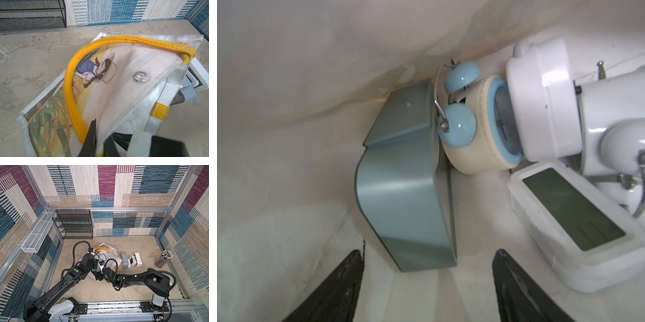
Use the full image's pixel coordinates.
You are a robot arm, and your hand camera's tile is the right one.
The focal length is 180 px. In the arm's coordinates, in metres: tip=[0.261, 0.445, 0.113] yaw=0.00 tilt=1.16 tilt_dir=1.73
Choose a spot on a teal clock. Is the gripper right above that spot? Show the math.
Teal clock: pixel (404, 195)
Spot straight below the gripper: (453, 277)
Offset right in the picture ≈ -0.005 m
Offset up in the picture ≈ 0.025 m
Picture right, in the arm's axes = (cos(yaw), sin(yaw)) = (cos(0.00), sin(0.00)) = (1.000, 0.000)
Picture up, in the arm's axes = (-sin(yaw), cos(yaw)) = (0.000, 1.000)
Move = offset right × picture right + offset up × picture up = -0.005 × (1.000, 0.000) + 0.025 × (0.000, 1.000) = (-0.005, 0.025) m
Goal = tip + move = (0.261, 0.445) + (-0.005, 0.025) = (0.256, 0.470) m
Distance to move = √((-0.005)² + 0.025²) = 0.025 m
Lined up (within 0.02 m)? 0.025 ≥ 0.02, so no
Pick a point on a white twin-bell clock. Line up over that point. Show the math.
White twin-bell clock: pixel (608, 116)
Spot straight below the gripper: (453, 277)
Offset right in the picture ≈ 0.125 m
Offset up in the picture ≈ 0.081 m
Picture right, in the arm's axes = (cos(yaw), sin(yaw)) = (cos(0.00), sin(0.00)) = (1.000, 0.000)
Picture up, in the arm's axes = (-sin(yaw), cos(yaw)) = (0.000, 1.000)
Move = offset right × picture right + offset up × picture up = 0.125 × (1.000, 0.000) + 0.081 × (0.000, 1.000) = (0.125, 0.081) m
Goal = tip + move = (0.261, 0.445) + (0.125, 0.081) = (0.386, 0.526) m
Distance to move = √(0.125² + 0.081²) = 0.149 m
Lined up before moving (within 0.02 m)? 0.149 ≥ 0.02, so no
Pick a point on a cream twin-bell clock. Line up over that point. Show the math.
Cream twin-bell clock: pixel (477, 144)
Spot straight below the gripper: (453, 277)
Offset right in the picture ≈ 0.035 m
Offset up in the picture ≈ 0.083 m
Picture right, in the arm's axes = (cos(yaw), sin(yaw)) = (cos(0.00), sin(0.00)) = (1.000, 0.000)
Picture up, in the arm's axes = (-sin(yaw), cos(yaw)) = (0.000, 1.000)
Move = offset right × picture right + offset up × picture up = 0.035 × (1.000, 0.000) + 0.083 × (0.000, 1.000) = (0.035, 0.083) m
Goal = tip + move = (0.261, 0.445) + (0.035, 0.083) = (0.296, 0.528) m
Distance to move = √(0.035² + 0.083²) = 0.090 m
Lined up before moving (within 0.02 m)? 0.090 ≥ 0.02, so no
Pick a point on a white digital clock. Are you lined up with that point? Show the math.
White digital clock: pixel (572, 220)
Spot straight below the gripper: (453, 277)
Offset right in the picture ≈ 0.086 m
Offset up in the picture ≈ 0.027 m
Picture right, in the arm's axes = (cos(yaw), sin(yaw)) = (cos(0.00), sin(0.00)) = (1.000, 0.000)
Picture up, in the arm's axes = (-sin(yaw), cos(yaw)) = (0.000, 1.000)
Move = offset right × picture right + offset up × picture up = 0.086 × (1.000, 0.000) + 0.027 × (0.000, 1.000) = (0.086, 0.027) m
Goal = tip + move = (0.261, 0.445) + (0.086, 0.027) = (0.347, 0.472) m
Distance to move = √(0.086² + 0.027²) = 0.090 m
Lined up (within 0.02 m)? 0.090 ≥ 0.02, so no
